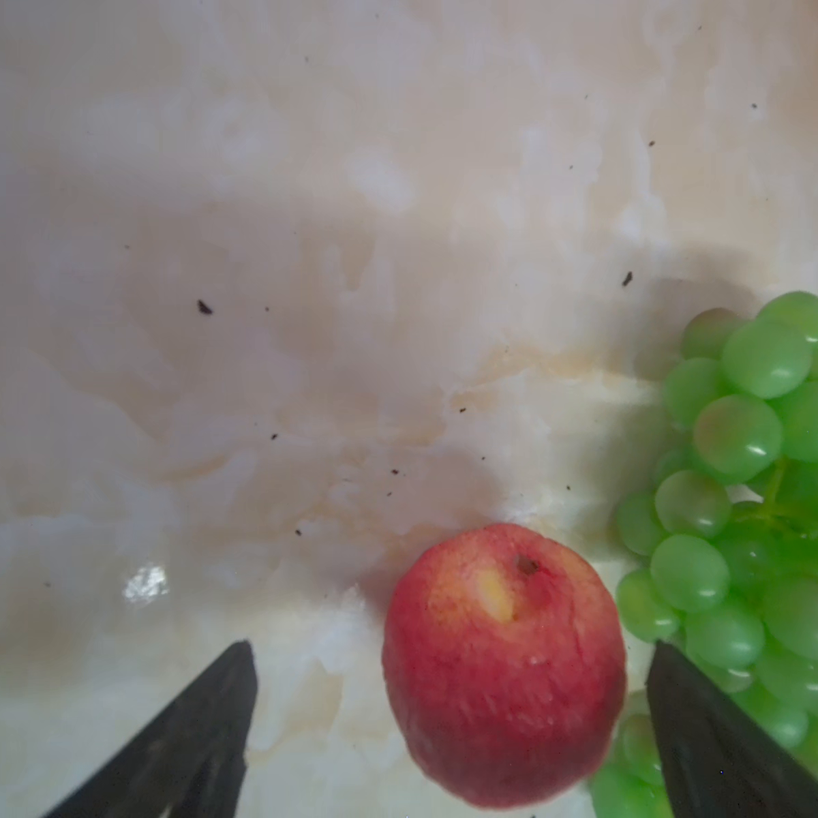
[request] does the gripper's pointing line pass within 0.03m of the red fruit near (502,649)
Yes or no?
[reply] Yes.
